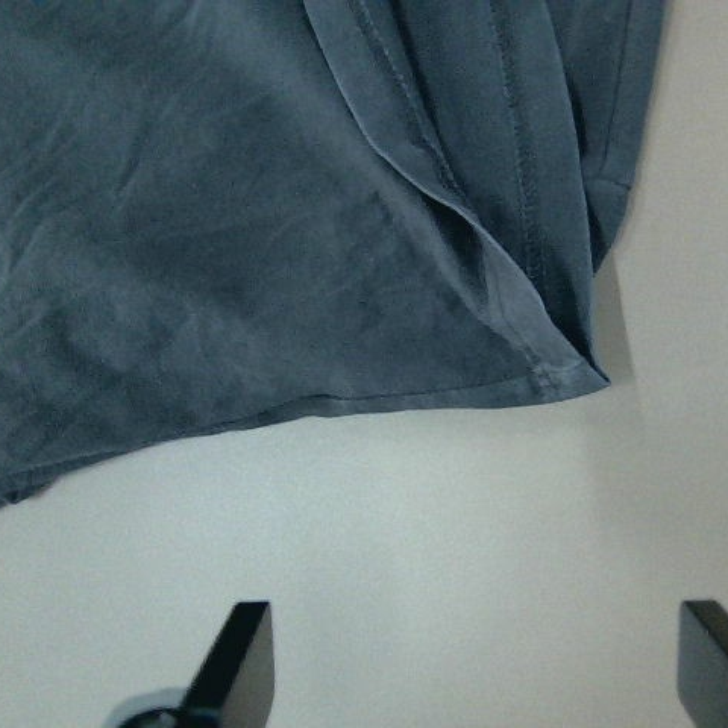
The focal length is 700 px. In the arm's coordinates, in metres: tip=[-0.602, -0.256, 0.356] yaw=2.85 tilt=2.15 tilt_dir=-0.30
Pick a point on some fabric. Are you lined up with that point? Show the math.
Fabric: at (234, 226)
Going straight down, the gripper lands at: (473, 622)
Offset right in the image ~ -0.160 m
Offset up in the image ~ -0.103 m, after correcting for the viewing angle (in raw pixels, the point is above the landing spot)
Image right, in the arm's axes = (cos(yaw), sin(yaw)) = (cos(2.85), sin(2.85)) = (-0.958, 0.287)
Image up, in the arm's axes = (-sin(yaw), cos(yaw)) = (-0.287, -0.958)
Move = offset right * image right + offset up * image up = -0.160 * (-0.958, 0.287) + (-0.103) * (-0.287, -0.958) = (0.183, 0.053) m
Goal = tip + move = (-0.602, -0.256) + (0.183, 0.053) = (-0.419, -0.203) m
Length of the move = sqrt(0.183**2 + 0.053**2) = 0.191 m
Lined up (within 0.02 m)? 0.191 >= 0.02, so no
